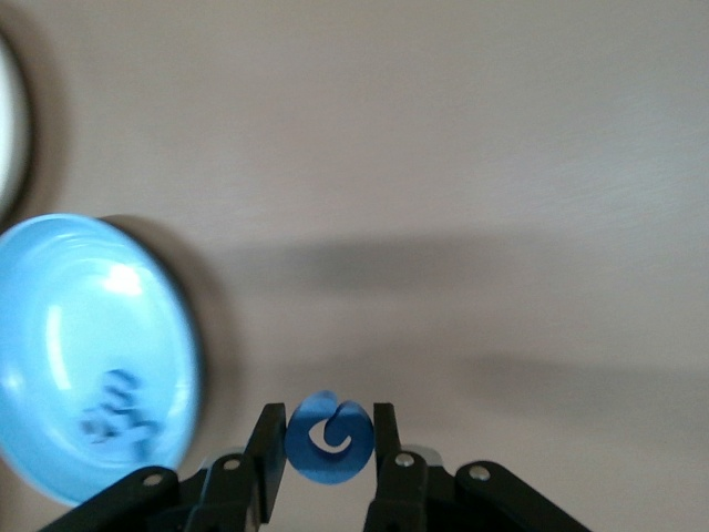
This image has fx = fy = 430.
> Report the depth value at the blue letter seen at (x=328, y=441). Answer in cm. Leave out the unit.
14.6
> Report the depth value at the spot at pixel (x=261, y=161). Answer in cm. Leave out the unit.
25.0
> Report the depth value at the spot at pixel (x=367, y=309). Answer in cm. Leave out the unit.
23.8
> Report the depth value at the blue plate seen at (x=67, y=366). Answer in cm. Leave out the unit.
30.6
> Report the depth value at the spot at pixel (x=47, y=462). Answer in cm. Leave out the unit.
30.4
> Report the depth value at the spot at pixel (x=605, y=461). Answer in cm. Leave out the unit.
20.8
